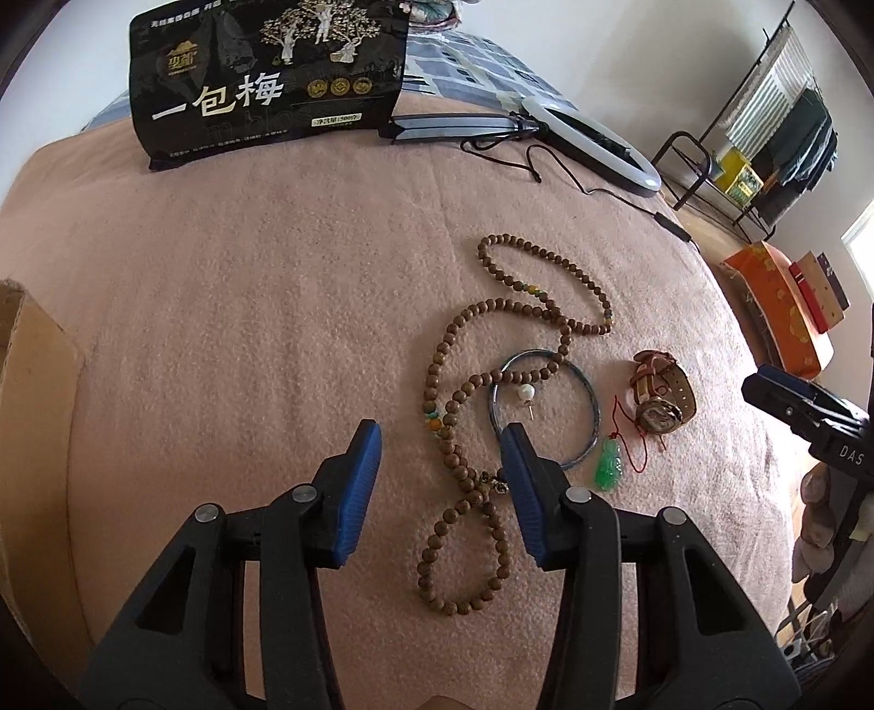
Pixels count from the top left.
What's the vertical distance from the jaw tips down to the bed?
21 mm.
